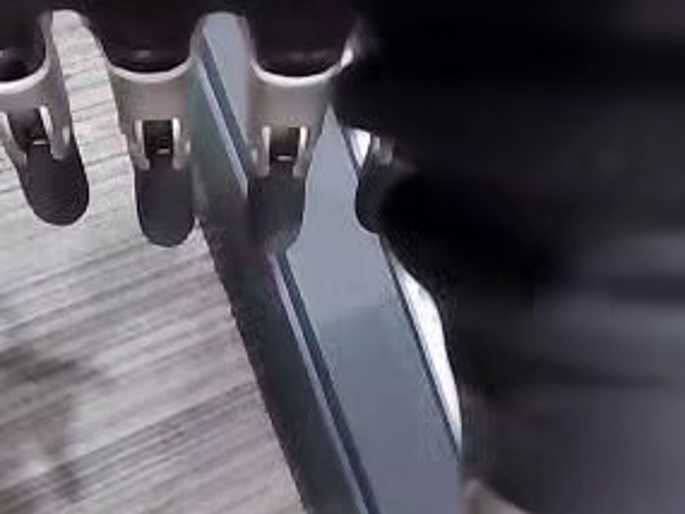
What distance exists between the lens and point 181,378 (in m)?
0.59

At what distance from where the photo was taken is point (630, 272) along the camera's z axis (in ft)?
0.22

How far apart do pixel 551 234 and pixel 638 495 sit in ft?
0.10

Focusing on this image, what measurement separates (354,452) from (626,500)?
0.43m

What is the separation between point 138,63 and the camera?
123 mm

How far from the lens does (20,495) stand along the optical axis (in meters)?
0.52

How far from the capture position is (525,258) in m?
0.07

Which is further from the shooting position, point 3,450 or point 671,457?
point 3,450

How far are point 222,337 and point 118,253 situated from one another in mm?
110

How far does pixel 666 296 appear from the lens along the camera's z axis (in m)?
0.07

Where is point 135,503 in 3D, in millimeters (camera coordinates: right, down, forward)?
(-167, 198, 554)

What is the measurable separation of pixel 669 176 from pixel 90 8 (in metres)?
0.07

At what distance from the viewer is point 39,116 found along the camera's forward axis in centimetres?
13.0

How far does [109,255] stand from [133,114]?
0.47 metres

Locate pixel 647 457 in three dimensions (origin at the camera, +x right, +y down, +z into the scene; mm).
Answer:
(30, 20, 75)

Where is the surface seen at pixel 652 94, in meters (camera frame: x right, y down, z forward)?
(0.022, -0.011, 0.059)

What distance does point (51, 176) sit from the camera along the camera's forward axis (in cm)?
14.7

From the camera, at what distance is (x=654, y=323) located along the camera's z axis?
6.7 cm

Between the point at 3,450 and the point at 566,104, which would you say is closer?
the point at 566,104

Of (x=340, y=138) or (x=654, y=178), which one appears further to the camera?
(x=340, y=138)

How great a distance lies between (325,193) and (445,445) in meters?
0.20
